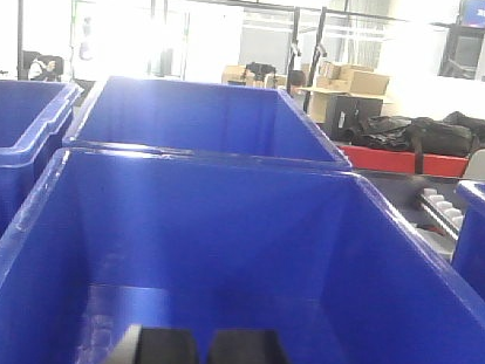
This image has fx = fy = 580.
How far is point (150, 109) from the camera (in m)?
1.065
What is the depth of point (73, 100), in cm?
78.9
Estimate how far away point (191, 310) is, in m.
0.669
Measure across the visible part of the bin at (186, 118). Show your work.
True size ≈ 33.8 cm
Opposite edges: (81, 109), (320, 130)
Apparent size = √((320 - 81)² + (130 - 109)²) = 240 px
